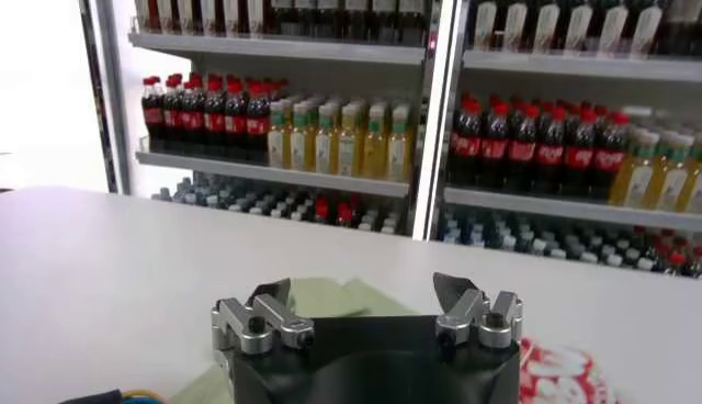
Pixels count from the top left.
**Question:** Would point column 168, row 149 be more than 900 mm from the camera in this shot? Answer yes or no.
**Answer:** yes

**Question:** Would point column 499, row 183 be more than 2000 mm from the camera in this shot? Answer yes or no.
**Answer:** no

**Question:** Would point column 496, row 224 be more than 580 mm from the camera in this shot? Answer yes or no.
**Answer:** yes

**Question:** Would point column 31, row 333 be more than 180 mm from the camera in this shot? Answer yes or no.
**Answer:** yes

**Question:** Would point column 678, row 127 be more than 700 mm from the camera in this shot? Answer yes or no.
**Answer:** yes

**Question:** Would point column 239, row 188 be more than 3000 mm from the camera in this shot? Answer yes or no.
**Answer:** no

